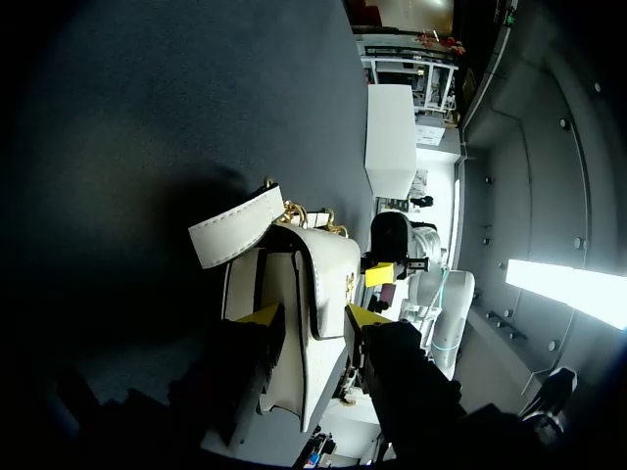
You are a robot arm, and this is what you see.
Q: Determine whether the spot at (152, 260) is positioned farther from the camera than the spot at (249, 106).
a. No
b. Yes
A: a
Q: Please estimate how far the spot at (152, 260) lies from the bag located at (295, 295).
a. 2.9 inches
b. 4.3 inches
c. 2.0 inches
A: a
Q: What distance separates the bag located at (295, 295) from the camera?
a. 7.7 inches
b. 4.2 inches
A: b
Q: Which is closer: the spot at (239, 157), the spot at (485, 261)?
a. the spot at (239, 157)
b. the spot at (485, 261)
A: a
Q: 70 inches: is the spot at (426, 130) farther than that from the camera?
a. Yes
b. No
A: a
